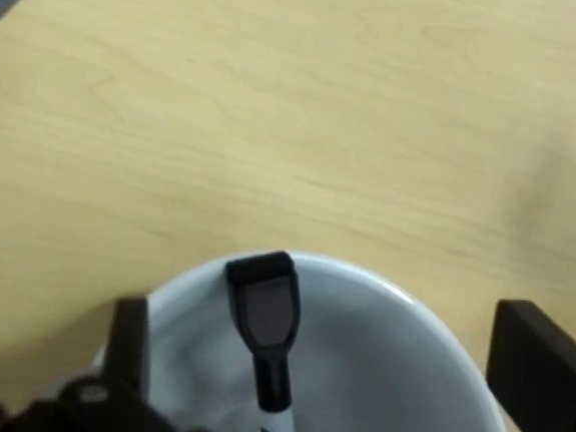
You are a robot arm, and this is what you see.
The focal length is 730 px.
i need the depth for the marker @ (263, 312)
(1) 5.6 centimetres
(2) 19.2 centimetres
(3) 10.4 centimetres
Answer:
2
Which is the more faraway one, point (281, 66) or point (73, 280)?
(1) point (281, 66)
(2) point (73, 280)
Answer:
1
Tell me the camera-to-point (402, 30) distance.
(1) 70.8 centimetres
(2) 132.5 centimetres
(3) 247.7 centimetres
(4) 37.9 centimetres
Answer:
4
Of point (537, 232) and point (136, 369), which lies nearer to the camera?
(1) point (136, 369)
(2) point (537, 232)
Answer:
1
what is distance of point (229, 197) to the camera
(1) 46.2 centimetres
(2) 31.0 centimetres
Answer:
2
